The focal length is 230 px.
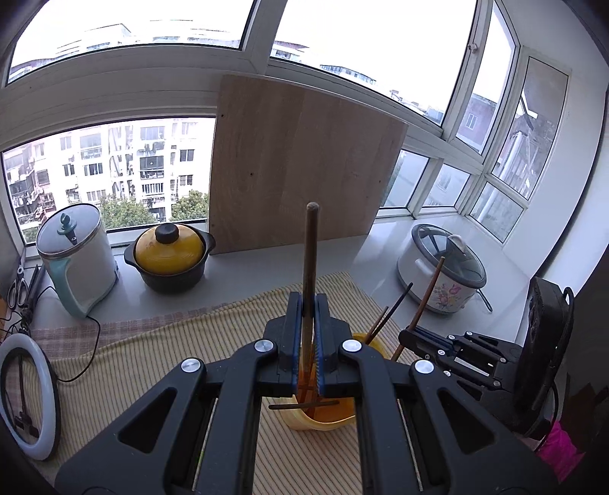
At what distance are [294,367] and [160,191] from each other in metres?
0.570

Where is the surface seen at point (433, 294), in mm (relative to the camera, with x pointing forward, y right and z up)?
(533, 330, -139)

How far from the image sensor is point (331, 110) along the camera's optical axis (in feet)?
1.567

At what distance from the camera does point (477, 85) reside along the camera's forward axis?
77.6cm

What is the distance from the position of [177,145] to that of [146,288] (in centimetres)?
32.3

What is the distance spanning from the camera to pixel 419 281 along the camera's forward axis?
1.806 ft

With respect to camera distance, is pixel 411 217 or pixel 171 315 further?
pixel 411 217

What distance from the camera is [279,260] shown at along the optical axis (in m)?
0.600

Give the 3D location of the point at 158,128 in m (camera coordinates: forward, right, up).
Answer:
(0.394, -0.320, 0.244)

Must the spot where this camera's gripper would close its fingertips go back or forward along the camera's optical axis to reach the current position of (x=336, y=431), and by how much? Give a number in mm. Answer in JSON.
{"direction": "forward", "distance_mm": 157}

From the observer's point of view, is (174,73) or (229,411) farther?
(174,73)

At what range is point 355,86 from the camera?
0.544 metres

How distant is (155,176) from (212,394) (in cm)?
55.1

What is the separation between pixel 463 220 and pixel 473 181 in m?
0.293

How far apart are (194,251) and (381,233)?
26.53 inches

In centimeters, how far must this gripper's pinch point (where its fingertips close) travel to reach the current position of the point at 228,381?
7.7

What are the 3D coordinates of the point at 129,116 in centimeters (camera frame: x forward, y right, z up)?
(31.2, -34.4, 24.2)

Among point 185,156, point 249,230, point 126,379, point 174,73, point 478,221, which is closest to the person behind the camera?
point 126,379

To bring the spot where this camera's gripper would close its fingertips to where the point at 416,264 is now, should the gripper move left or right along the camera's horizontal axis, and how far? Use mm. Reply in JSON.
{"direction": "right", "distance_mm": 279}

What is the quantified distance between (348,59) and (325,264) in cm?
58.2

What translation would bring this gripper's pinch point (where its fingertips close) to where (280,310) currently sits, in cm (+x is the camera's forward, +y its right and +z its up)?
(33.7, -5.1, -10.9)

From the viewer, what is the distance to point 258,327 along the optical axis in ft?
1.387

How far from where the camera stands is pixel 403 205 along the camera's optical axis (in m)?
1.082

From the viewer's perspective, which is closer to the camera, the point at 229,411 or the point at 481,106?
the point at 229,411

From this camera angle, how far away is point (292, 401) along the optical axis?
0.211 m

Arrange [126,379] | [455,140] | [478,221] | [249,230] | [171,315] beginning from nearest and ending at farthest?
[126,379] → [171,315] → [249,230] → [455,140] → [478,221]

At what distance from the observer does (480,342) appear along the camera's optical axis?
17.1cm
